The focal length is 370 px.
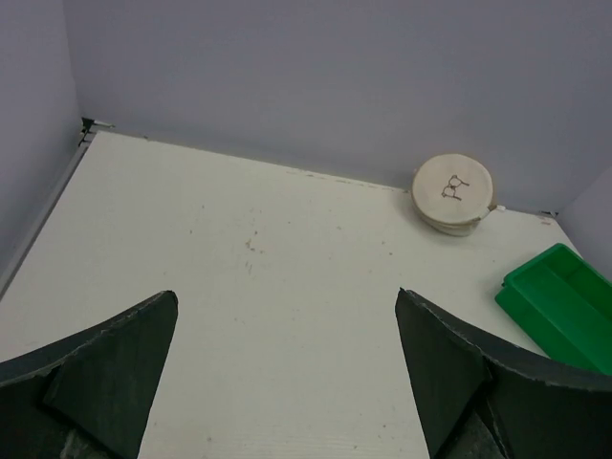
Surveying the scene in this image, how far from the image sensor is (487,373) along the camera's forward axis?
0.077 meters

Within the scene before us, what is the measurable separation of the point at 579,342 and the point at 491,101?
497 millimetres

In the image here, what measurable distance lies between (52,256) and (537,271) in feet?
2.935

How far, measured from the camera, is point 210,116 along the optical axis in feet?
2.452

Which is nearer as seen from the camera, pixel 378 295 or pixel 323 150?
pixel 378 295

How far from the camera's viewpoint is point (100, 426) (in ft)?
0.295

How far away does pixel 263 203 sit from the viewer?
0.704m

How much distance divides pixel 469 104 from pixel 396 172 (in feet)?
0.692

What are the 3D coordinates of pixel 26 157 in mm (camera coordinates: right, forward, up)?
(-426, 549, 112)

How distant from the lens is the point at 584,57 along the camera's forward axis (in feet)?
2.306

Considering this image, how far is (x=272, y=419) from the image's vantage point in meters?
0.446

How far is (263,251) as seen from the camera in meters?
0.620

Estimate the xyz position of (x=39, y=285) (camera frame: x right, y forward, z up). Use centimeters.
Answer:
(-35.3, 47.7, -6.8)

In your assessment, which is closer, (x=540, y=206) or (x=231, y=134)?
(x=231, y=134)

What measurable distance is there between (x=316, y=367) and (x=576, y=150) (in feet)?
2.627

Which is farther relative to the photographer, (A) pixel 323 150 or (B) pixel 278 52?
(A) pixel 323 150

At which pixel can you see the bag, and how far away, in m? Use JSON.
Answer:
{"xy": [453, 193], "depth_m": 0.743}

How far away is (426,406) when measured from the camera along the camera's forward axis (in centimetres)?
11.4
